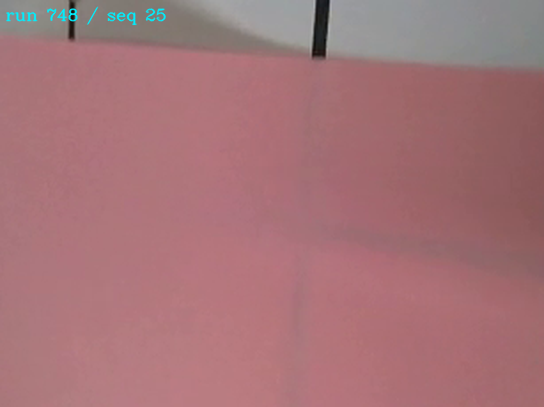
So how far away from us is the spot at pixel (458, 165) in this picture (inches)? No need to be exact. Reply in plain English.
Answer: Its depth is about 5in.
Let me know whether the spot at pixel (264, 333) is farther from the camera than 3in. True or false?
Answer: True
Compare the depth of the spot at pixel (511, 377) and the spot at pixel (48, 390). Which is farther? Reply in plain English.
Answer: The spot at pixel (48, 390) lies farther out.
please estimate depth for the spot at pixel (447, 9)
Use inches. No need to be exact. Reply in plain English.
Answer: 5in or so.
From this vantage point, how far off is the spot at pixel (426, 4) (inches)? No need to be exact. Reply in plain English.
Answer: That's 5in.
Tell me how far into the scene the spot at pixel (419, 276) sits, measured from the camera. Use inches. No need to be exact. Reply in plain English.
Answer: I'd say 5in.
